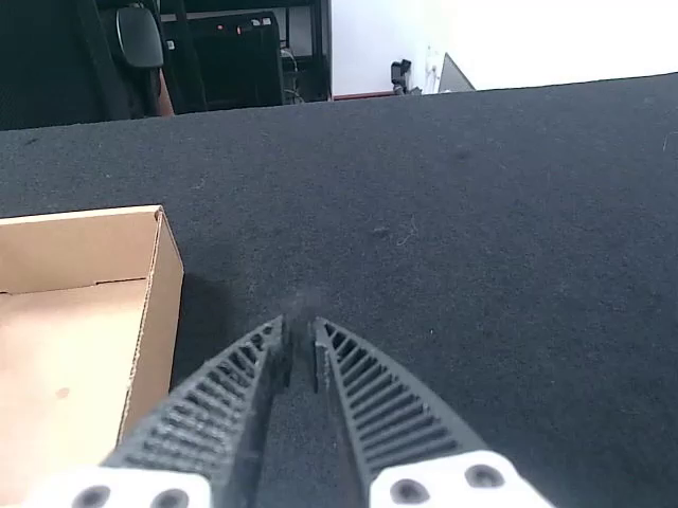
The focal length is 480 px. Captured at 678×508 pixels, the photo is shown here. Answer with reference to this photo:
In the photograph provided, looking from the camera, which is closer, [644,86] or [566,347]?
[566,347]

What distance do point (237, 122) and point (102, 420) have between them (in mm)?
247

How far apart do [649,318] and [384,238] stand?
0.145 m

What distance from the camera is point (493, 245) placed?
0.940 ft

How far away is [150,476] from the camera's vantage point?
76 millimetres

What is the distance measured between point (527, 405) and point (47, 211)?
31.6 cm

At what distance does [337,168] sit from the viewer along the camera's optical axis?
342 millimetres

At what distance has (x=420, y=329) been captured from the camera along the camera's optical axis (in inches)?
9.84

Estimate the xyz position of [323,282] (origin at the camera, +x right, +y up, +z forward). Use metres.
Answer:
(-0.005, -0.018, 0.274)

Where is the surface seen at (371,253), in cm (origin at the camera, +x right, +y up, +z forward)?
(2.3, -0.2, 28.7)

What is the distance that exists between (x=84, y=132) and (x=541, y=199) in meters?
0.347

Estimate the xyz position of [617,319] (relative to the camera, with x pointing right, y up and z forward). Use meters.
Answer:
(0.146, -0.036, 0.248)

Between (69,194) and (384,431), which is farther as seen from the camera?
(69,194)

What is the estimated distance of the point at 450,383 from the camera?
22.9 cm

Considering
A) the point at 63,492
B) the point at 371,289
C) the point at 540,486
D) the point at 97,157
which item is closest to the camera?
the point at 63,492

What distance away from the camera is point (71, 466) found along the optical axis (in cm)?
20.8

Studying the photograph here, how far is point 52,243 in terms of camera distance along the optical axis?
25.0cm

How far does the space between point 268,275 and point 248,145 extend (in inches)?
5.20

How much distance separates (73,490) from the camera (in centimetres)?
7.3

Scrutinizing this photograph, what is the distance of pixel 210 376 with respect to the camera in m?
0.107

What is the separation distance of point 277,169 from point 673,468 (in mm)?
277

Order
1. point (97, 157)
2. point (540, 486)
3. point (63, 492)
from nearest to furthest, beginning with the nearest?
1. point (63, 492)
2. point (540, 486)
3. point (97, 157)
